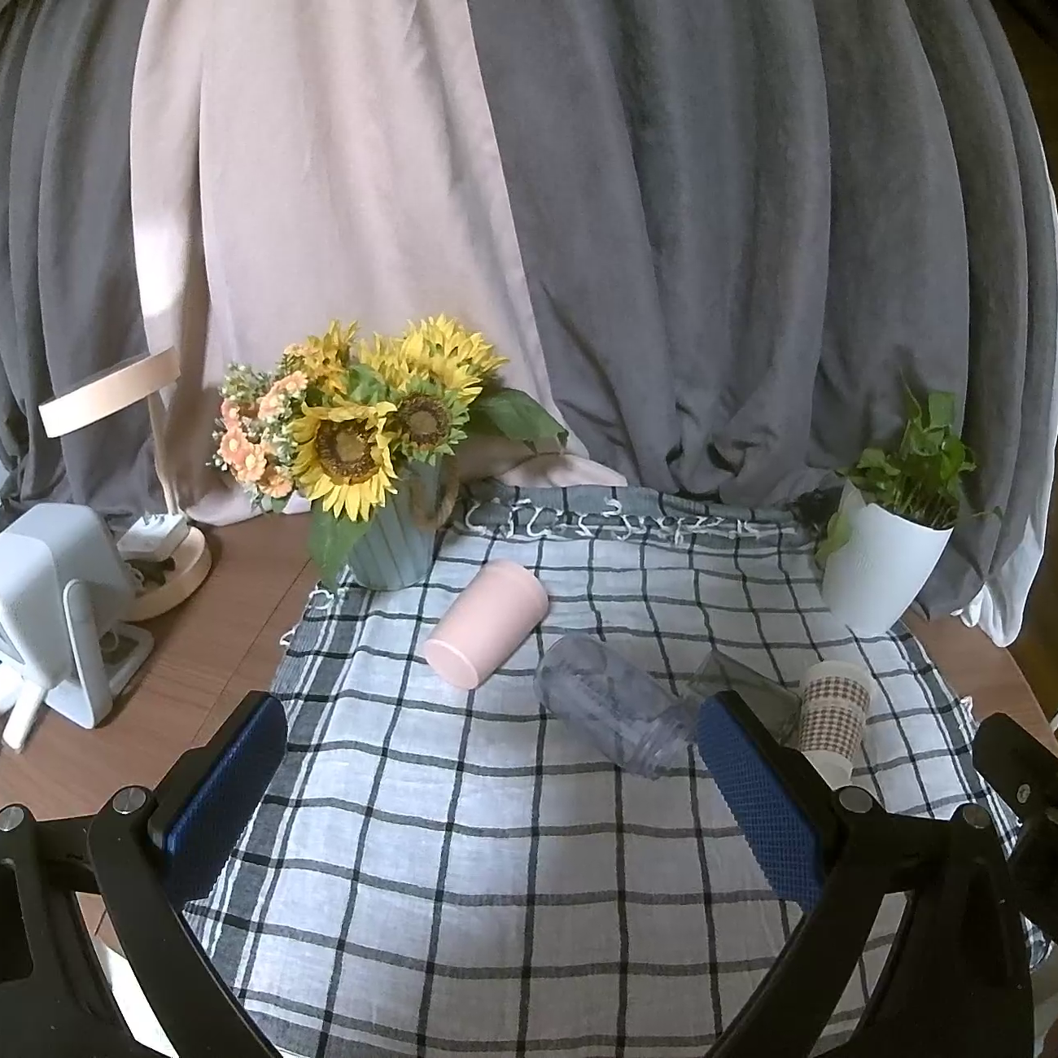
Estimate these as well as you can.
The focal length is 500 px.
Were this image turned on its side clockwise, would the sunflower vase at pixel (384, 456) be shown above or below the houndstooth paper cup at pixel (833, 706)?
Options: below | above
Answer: above
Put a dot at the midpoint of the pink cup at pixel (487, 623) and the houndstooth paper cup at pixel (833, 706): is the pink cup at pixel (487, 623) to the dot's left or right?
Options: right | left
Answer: left
